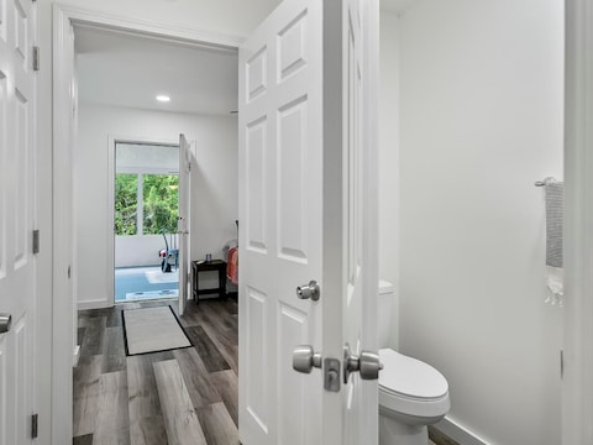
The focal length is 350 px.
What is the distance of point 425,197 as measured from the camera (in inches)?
85.7

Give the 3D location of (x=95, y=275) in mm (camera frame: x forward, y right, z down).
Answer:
(4322, -2502, 649)

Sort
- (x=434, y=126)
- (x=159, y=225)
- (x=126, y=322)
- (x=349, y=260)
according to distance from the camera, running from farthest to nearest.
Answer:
(x=159, y=225) → (x=126, y=322) → (x=434, y=126) → (x=349, y=260)

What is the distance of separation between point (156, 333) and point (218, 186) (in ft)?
7.66

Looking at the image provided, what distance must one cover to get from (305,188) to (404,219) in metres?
1.20

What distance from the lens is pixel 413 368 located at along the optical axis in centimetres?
178

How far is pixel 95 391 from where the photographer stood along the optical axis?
2.39 m

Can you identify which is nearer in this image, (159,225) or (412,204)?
(412,204)

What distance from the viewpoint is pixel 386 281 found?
2276mm

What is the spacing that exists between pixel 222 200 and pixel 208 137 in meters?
0.95

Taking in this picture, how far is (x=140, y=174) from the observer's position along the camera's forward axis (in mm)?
7746

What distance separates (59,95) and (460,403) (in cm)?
257

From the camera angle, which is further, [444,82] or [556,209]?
[444,82]

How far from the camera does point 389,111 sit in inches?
90.5

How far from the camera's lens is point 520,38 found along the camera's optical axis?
1635mm

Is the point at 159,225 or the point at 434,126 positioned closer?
the point at 434,126

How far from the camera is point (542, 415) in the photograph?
5.22ft

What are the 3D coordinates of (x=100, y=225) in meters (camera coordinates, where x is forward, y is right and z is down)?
(4.39, -2.49, 0.04)

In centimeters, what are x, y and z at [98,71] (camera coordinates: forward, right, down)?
(333, -193, -148)

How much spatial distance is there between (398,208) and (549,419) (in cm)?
129

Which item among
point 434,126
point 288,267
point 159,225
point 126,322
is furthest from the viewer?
point 159,225

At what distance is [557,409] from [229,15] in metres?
2.47

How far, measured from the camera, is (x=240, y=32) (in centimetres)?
194
